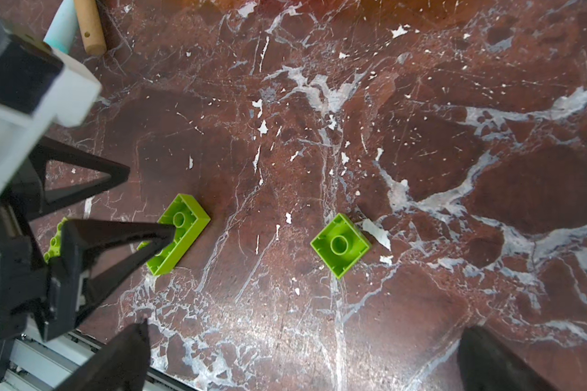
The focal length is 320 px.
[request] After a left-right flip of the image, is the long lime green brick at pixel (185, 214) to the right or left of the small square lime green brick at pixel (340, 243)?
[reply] Right.
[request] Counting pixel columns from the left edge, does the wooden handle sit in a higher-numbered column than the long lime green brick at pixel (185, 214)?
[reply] No.
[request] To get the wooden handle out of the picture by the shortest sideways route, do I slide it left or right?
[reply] Left.
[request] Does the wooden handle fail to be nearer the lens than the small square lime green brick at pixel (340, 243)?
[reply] Yes.
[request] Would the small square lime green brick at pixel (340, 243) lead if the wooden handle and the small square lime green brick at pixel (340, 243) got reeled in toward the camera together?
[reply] Yes.
